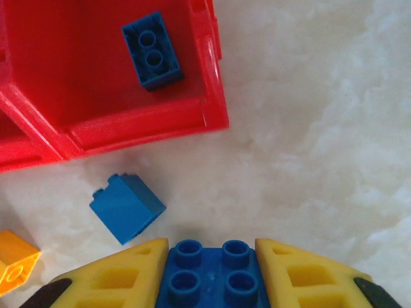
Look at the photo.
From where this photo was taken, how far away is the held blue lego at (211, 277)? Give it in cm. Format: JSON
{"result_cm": 8.0}
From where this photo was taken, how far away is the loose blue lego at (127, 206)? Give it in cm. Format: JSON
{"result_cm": 17.6}
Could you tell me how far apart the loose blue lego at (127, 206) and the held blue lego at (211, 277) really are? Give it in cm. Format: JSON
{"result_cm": 11.1}
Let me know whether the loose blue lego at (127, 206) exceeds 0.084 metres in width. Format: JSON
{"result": false}
